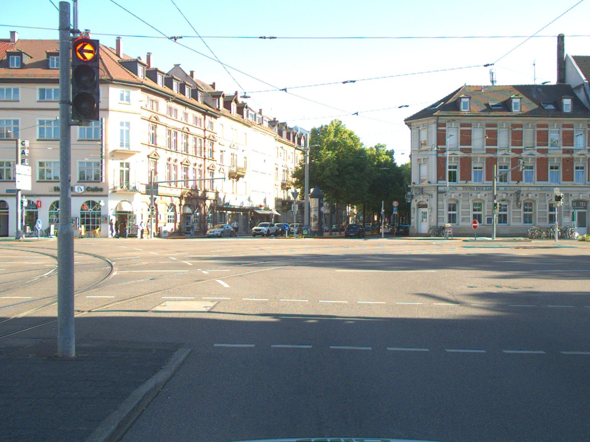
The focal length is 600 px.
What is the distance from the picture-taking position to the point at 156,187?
192 ft

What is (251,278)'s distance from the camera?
563 inches

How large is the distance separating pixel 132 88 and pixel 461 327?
181 ft

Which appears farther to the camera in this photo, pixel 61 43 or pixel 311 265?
pixel 311 265

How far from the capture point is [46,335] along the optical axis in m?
7.38

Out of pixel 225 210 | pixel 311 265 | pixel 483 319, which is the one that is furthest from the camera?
pixel 225 210

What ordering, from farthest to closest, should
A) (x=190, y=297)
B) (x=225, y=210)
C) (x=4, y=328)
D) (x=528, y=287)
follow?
(x=225, y=210)
(x=528, y=287)
(x=190, y=297)
(x=4, y=328)

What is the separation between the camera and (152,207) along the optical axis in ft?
190

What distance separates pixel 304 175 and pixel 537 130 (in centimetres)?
2594

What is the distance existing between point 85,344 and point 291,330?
258cm

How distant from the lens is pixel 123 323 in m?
8.05

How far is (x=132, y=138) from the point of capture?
193ft

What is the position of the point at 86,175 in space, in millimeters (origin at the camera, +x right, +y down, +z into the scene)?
(-20013, -4133, 57865)

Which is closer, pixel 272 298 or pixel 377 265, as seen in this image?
pixel 272 298

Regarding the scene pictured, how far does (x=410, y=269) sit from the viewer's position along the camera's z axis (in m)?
17.2

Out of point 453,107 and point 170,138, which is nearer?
point 453,107

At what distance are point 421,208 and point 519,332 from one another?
51891mm

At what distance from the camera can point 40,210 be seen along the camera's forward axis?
2273 inches

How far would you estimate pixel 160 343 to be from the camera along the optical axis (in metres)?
6.98

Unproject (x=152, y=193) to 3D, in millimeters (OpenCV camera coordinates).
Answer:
(-13811, -2549, 58222)

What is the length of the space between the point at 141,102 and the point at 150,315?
176 feet

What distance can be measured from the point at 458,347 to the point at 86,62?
5.21 metres

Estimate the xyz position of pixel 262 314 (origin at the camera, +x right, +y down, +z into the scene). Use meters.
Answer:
(-0.50, 1.37, 9.23)
